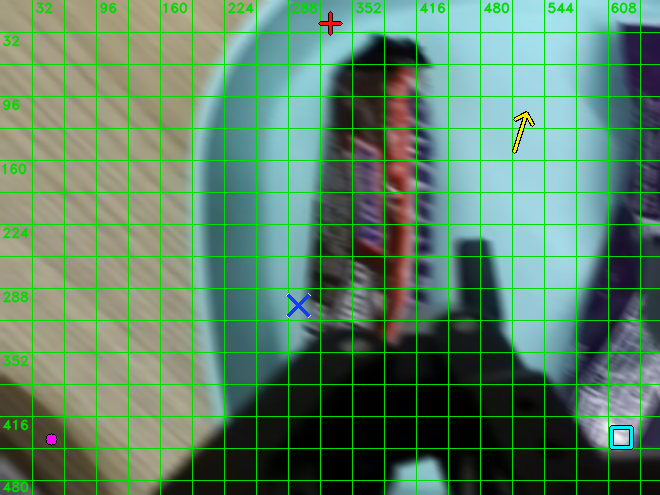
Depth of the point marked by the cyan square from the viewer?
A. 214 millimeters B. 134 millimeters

A.

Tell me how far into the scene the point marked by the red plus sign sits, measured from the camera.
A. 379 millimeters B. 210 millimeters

B.

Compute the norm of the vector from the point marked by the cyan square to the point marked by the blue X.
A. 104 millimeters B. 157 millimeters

A.

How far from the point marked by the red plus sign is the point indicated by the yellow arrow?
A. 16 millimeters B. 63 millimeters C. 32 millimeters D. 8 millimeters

B.

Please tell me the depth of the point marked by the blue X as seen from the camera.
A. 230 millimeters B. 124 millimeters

A.

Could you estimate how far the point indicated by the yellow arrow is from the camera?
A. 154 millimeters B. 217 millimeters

B.

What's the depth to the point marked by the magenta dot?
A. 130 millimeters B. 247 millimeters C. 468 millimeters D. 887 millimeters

B.

